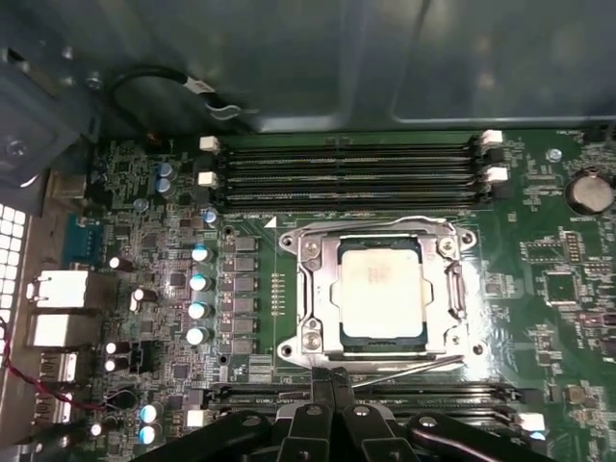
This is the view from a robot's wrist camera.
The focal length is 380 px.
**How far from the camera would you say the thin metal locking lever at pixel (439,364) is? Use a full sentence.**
Seen from the camera, the thin metal locking lever at pixel (439,364) lies at a depth of 184 millimetres.

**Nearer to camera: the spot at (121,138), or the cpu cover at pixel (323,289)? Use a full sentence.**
Out of the spot at (121,138) and the cpu cover at pixel (323,289), closest to the camera is the cpu cover at pixel (323,289).

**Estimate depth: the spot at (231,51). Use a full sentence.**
Looking through the camera, the spot at (231,51) is about 158 millimetres away.

